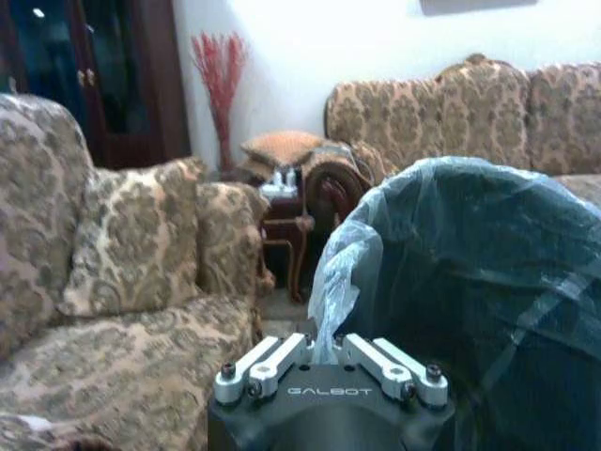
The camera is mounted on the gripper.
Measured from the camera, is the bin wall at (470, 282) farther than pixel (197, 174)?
no
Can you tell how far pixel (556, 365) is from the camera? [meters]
approx. 0.22 meters
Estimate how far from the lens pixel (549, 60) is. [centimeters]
approx. 207 centimeters
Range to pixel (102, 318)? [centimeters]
approx. 91 centimeters
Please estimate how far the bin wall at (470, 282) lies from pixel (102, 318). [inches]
approx. 40 inches
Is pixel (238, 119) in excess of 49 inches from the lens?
yes
